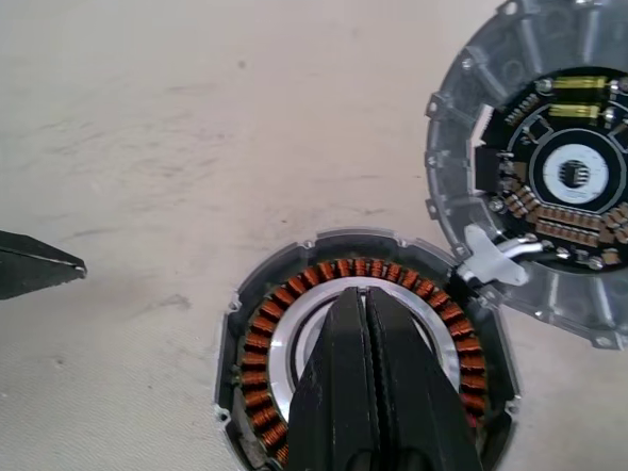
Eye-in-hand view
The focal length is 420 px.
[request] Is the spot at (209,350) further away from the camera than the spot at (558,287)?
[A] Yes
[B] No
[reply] [A]
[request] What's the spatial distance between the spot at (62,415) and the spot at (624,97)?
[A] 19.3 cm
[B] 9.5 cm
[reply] [A]
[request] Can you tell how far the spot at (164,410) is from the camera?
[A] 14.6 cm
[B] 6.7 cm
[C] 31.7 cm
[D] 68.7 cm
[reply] [A]
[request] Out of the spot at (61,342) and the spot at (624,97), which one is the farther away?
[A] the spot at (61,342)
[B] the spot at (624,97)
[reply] [A]
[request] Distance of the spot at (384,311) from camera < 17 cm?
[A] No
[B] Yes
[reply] [B]
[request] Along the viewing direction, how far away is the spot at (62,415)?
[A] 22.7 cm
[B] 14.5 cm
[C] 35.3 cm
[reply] [B]
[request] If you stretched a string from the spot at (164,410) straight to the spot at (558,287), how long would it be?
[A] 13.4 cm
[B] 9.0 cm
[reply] [A]
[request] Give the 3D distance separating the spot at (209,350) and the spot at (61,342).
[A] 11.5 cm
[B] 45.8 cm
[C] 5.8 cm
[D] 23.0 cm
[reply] [C]
